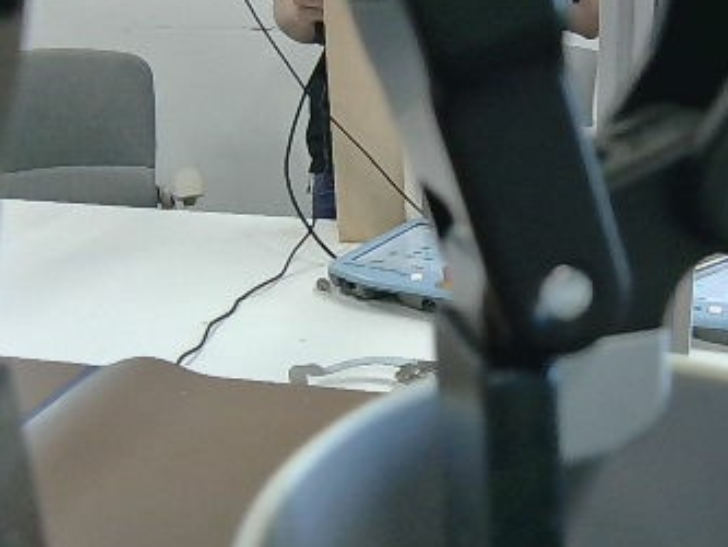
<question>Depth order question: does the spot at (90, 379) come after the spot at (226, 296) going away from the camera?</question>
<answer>No.</answer>
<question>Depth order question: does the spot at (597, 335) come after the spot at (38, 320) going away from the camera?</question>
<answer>No.</answer>
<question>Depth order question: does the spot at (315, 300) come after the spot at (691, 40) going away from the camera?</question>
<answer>Yes.</answer>
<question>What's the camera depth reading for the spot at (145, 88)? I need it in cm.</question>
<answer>225.1</answer>
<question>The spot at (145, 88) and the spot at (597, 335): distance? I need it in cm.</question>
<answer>224.8</answer>
